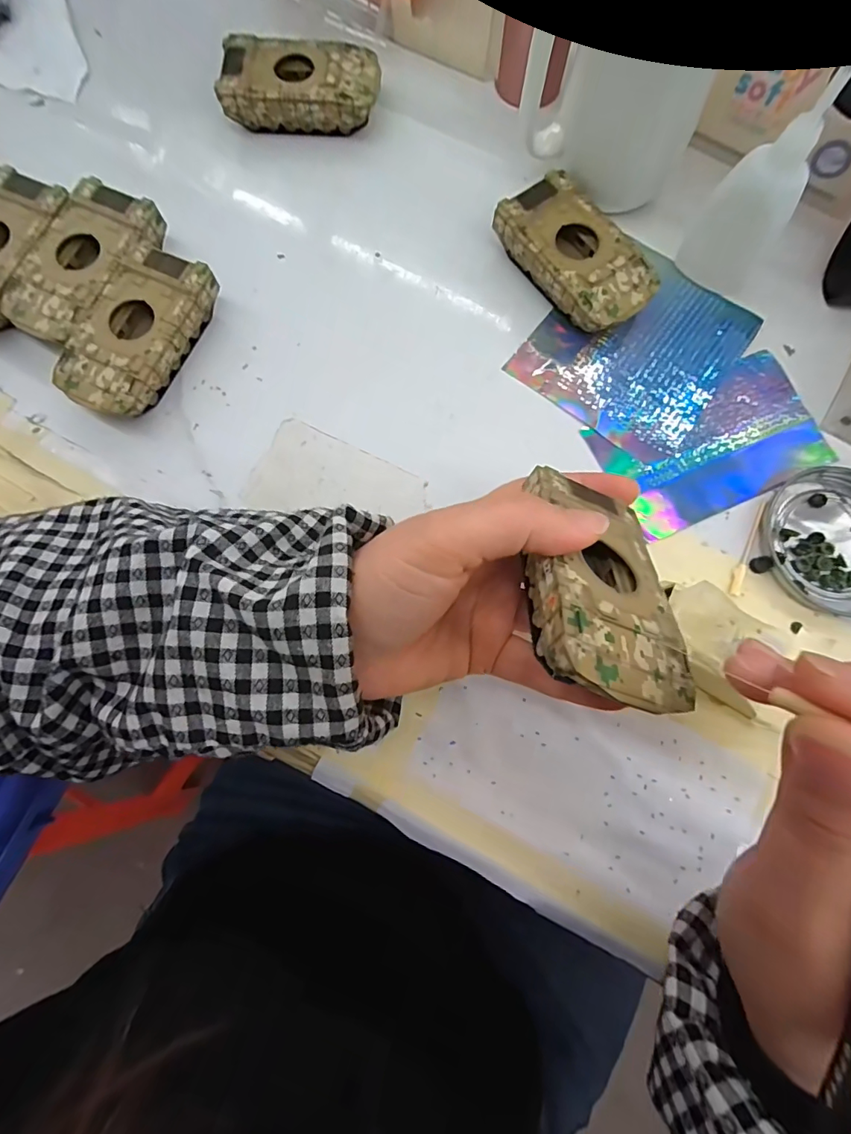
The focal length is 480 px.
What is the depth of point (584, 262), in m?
0.269
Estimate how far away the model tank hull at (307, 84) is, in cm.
31.0
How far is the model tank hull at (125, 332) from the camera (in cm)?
27.0
